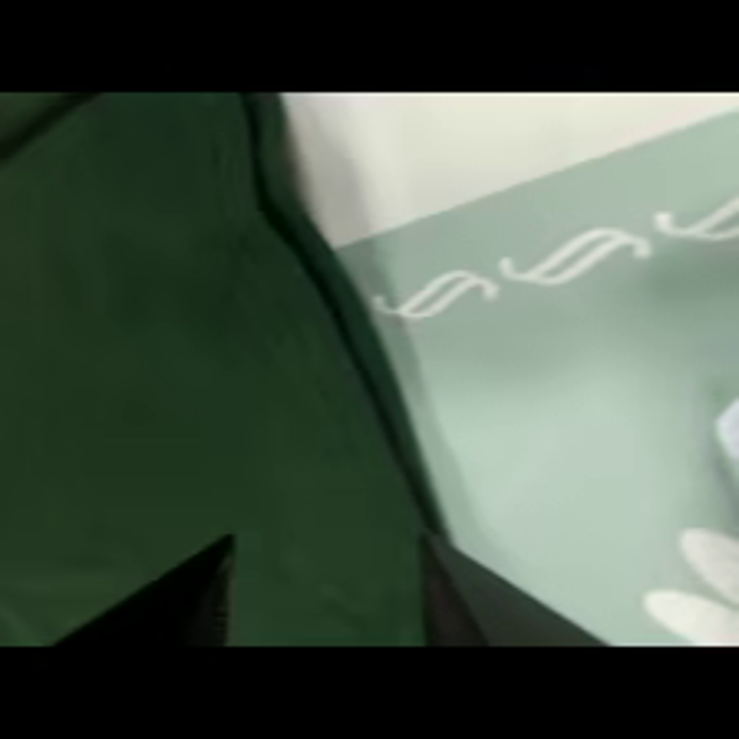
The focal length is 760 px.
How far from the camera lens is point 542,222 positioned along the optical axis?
0.554ft

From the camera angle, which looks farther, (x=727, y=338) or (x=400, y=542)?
(x=400, y=542)

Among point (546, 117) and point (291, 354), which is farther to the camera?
point (291, 354)

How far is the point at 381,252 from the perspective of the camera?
0.194 metres

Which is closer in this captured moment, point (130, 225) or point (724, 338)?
point (724, 338)

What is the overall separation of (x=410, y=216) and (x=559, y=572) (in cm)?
10.3

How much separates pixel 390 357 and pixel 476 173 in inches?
2.13

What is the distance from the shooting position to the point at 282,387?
0.742 feet

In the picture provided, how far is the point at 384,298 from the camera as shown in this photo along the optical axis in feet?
0.652

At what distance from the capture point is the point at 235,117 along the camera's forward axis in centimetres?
19.7

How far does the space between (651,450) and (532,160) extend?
7.2cm

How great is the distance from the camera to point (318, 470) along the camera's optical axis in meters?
0.233

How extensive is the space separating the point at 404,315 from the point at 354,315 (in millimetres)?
15

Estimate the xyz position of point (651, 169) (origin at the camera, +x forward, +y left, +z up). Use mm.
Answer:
(153, -67, 49)

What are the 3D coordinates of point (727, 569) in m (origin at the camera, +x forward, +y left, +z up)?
(0.181, -0.097, -0.038)

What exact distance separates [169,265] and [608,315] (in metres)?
0.124

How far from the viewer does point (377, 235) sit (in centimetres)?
19.2

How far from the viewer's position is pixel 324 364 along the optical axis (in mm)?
216

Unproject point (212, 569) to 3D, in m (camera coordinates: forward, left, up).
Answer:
(0.170, 0.024, -0.036)

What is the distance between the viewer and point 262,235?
20.8cm

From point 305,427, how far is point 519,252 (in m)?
0.085
